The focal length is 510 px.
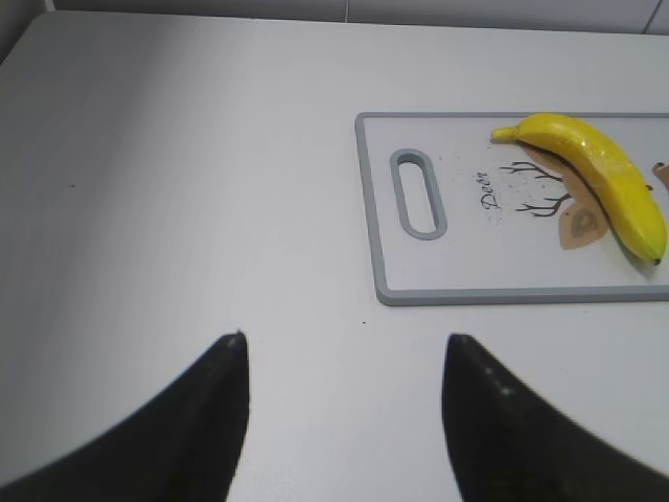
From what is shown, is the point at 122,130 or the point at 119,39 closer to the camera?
the point at 122,130

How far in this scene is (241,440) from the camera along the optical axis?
113 mm

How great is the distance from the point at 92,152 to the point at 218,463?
0.453 metres

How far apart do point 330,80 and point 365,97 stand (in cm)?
4.8

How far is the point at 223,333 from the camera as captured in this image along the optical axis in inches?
14.61

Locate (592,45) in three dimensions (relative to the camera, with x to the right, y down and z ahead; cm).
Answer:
(31.6, -23.6, 64.2)

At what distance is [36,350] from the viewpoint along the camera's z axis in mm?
356

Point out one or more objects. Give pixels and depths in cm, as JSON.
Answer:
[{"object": "board", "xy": [470, 297], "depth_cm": 39.5}]

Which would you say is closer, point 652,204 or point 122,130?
point 652,204

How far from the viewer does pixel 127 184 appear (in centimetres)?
45.7

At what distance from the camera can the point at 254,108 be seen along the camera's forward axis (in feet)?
1.755

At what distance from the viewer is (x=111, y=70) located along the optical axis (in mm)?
563

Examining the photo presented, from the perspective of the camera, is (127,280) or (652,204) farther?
(652,204)

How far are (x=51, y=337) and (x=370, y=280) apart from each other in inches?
9.19

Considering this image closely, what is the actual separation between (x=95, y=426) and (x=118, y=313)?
0.267 ft

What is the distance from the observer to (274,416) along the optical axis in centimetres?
33.6

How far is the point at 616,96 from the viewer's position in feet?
1.888

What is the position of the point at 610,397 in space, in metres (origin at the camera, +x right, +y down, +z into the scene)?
(0.188, 0.111, 0.356)
